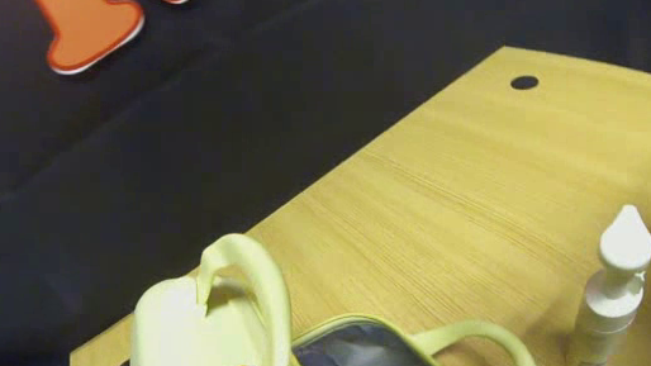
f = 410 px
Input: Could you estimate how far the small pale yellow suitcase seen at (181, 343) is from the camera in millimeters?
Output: approx. 158 millimeters
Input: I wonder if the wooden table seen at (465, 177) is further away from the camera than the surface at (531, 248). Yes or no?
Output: yes
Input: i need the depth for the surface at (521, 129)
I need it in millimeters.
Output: approx. 456 millimeters
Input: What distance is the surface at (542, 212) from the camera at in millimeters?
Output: approx. 331 millimeters
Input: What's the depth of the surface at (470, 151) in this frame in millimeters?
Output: approx. 453 millimeters
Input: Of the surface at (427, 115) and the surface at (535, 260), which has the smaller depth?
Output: the surface at (535, 260)
